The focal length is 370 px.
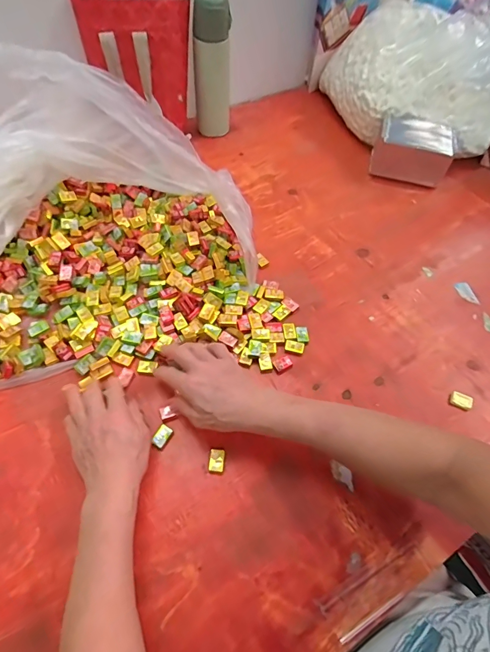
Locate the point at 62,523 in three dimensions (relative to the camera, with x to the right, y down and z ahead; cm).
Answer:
(-19.4, 21.0, 39.3)

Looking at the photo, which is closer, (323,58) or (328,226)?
(328,226)

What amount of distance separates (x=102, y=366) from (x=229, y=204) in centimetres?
28.9

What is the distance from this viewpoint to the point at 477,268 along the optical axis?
622mm

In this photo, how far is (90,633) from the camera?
28.8 cm

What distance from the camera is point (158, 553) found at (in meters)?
0.385

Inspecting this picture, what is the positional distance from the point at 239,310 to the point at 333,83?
632 mm

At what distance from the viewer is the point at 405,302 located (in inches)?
22.91

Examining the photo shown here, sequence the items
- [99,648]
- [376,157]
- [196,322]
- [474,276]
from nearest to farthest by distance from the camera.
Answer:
[99,648] → [196,322] → [474,276] → [376,157]

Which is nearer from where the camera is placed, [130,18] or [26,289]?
[26,289]

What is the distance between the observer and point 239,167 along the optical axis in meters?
0.761

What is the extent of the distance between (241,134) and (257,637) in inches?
34.70

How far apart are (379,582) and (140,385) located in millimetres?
352

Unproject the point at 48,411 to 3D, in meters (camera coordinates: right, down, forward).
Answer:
(-0.246, 0.107, 0.463)

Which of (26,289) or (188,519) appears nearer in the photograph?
(188,519)

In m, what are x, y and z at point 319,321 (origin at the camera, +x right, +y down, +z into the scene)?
(0.111, -0.007, 0.553)

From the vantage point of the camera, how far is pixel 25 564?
14.86 inches

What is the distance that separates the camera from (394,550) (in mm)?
398

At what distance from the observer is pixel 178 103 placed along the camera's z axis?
2.348ft

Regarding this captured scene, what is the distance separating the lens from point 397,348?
533mm

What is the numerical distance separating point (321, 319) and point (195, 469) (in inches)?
10.88

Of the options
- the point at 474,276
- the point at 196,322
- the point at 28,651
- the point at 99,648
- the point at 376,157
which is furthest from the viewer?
the point at 376,157

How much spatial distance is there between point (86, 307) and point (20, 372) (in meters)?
0.119
